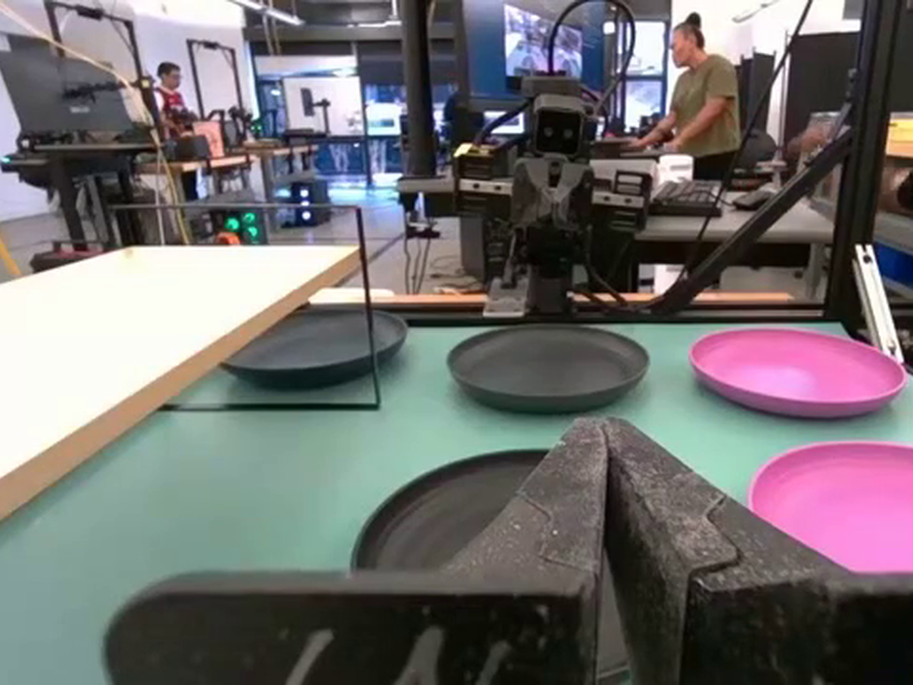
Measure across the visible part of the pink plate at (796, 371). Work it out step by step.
True size ≈ 18.5 cm
Opposite edges: (693, 364), (906, 381)
Size in the image = √((906 − 693)² + (381 − 364)²) = 214 px
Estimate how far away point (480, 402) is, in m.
0.55
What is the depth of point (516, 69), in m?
1.04
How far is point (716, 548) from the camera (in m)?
0.06
